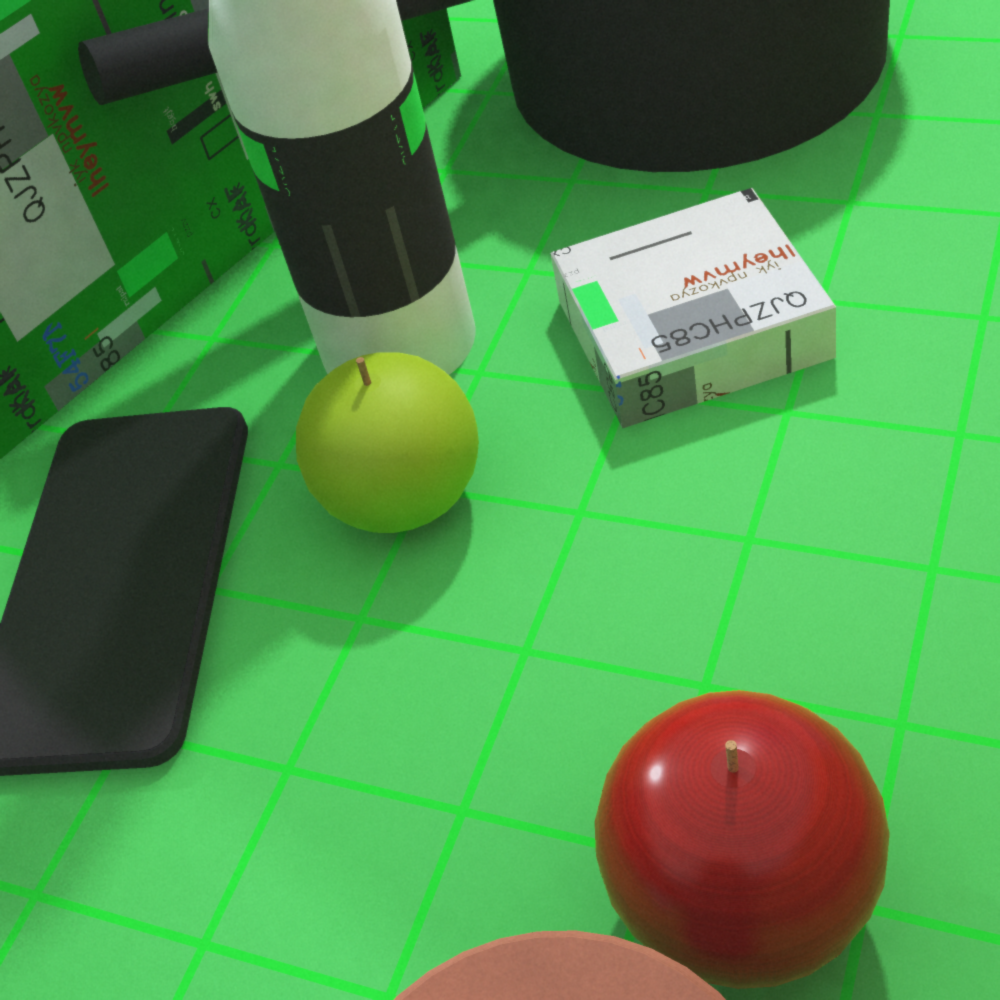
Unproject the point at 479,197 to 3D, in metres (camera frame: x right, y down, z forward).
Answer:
(-0.009, -0.126, 0.607)

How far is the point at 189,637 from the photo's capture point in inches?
18.43

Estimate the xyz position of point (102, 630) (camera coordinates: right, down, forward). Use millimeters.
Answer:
(-130, 43, 476)

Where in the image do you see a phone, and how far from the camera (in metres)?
(117, 592), 0.486 metres

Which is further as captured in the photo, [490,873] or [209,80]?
[209,80]

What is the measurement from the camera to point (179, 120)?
0.551m

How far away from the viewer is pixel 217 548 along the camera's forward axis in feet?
1.619

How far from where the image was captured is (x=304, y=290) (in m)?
0.511

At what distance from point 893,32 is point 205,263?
0.313 meters

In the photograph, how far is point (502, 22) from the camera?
60.4cm

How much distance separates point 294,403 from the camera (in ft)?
1.784

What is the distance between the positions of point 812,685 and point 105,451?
0.878 feet

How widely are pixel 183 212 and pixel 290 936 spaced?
0.295 metres

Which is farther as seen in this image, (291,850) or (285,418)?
(285,418)

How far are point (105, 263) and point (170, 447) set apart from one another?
0.263ft

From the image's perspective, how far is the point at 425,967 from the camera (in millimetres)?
391

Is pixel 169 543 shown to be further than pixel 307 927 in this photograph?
Yes

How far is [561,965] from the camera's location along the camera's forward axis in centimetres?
23.2
